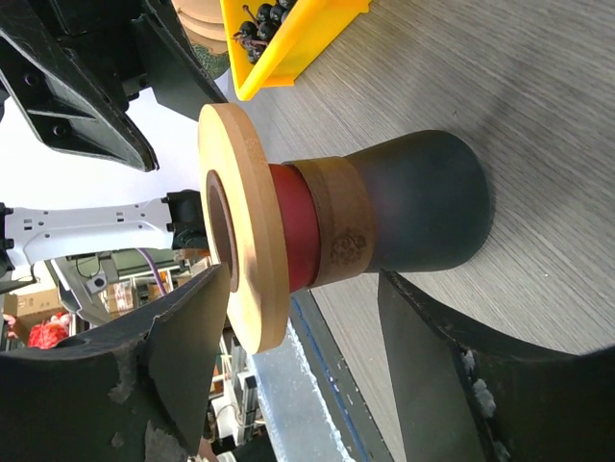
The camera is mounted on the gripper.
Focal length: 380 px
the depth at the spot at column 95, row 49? 22.0 centimeters
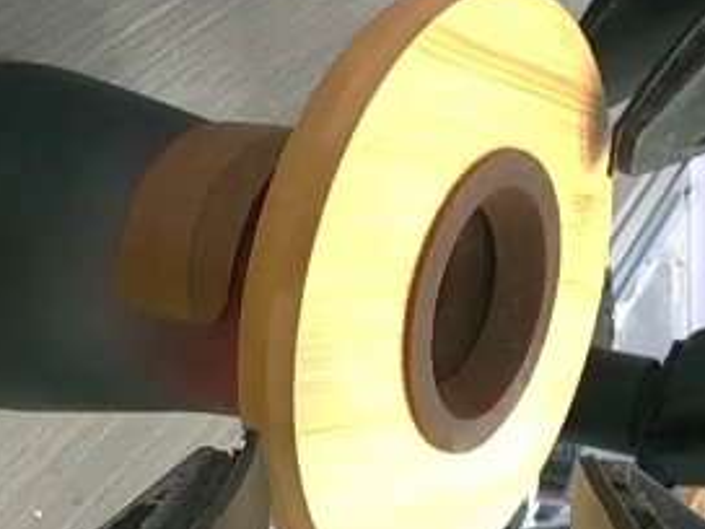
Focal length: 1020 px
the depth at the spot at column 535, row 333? 22.1 centimeters
